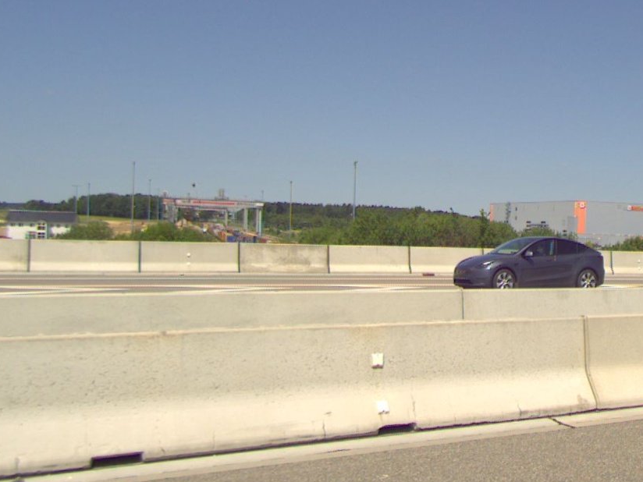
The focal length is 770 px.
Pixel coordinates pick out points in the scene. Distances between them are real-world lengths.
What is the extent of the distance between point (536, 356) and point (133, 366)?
10.9ft

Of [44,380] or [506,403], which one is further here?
[506,403]

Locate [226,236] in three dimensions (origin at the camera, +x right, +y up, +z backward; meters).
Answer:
(-3.49, 0.15, -30.79)

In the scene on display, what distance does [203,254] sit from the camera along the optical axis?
30.5m

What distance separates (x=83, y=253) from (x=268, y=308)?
74.0ft

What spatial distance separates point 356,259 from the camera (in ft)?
105

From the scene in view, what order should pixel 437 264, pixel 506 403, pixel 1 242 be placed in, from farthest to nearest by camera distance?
pixel 437 264
pixel 1 242
pixel 506 403

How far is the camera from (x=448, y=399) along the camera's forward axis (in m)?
6.24

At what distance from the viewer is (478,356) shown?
6436mm

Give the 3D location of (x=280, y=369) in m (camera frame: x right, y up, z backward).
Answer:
(-0.29, -0.92, -5.88)

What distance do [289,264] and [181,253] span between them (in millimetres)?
4037

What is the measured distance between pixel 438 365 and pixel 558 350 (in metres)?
1.24

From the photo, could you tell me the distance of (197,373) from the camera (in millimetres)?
5691

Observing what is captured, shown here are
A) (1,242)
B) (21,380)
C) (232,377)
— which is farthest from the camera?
(1,242)

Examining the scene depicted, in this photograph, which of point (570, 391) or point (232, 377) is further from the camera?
point (570, 391)

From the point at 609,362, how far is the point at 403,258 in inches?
1014

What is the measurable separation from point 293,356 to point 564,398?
247 centimetres

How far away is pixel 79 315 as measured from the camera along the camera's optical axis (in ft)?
25.5

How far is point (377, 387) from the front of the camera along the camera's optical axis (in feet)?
20.0

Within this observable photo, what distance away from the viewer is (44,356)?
539cm

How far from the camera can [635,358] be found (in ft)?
23.1

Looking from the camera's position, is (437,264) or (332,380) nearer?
(332,380)

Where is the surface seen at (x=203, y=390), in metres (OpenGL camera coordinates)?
(-0.80, -1.01, -5.67)
